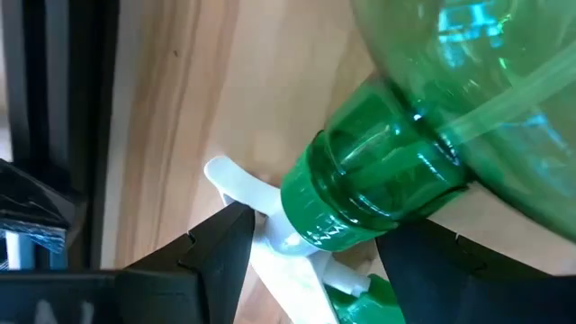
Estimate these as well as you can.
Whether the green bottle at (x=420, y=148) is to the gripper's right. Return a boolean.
True

